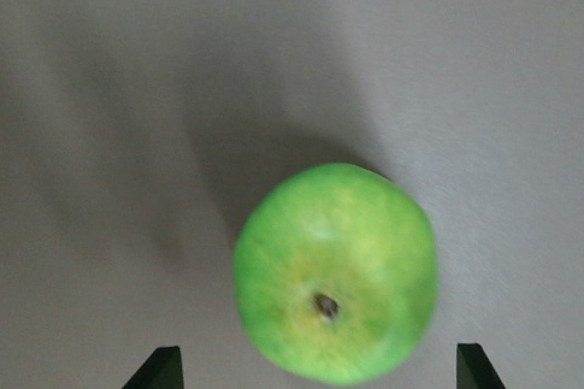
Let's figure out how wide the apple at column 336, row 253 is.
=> 6.9 centimetres
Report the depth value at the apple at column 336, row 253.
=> 14.5 centimetres
